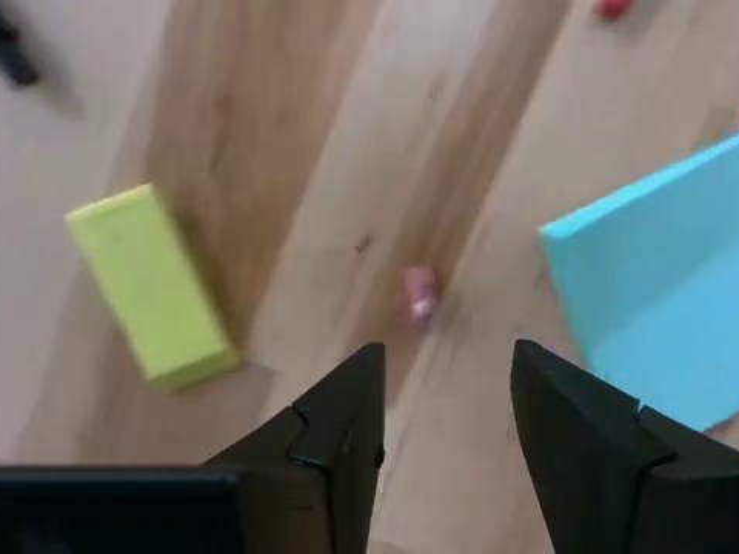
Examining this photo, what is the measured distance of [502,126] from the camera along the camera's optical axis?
0.416ft

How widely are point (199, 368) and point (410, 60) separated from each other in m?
0.092

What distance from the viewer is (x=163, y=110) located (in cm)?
12.1

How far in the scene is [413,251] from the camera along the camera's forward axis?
0.131m

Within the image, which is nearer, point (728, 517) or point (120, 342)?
point (728, 517)

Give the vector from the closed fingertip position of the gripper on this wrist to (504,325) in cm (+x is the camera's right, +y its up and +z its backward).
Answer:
(1.8, 0.7, -2.8)

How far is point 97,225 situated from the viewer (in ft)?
0.391

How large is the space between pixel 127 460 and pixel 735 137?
0.187 metres

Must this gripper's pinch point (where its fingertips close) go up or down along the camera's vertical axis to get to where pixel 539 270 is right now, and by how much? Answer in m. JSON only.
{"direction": "up", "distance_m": 0.022}

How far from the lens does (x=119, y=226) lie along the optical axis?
0.393 ft

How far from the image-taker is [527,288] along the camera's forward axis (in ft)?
0.442

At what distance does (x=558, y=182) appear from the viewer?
0.130 meters

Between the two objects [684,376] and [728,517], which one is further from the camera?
[684,376]

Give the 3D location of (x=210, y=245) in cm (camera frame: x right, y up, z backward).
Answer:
(-3.9, 0.8, -12.8)

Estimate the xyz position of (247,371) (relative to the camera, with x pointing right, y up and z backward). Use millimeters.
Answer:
(-32, -25, -134)

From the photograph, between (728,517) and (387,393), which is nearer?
(728,517)

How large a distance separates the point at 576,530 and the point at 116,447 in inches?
4.57

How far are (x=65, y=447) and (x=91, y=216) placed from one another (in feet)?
0.203

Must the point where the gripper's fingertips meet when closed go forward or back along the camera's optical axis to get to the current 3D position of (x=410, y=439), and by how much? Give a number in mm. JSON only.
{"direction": "forward", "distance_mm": 32}

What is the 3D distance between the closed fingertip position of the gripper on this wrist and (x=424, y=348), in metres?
0.028

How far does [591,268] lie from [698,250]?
3.2 cm

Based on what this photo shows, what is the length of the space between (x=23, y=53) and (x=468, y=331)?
12.4cm

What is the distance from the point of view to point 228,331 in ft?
0.432

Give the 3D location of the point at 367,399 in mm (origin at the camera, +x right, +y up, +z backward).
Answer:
(0, -19, -79)

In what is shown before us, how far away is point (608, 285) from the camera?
0.430 ft
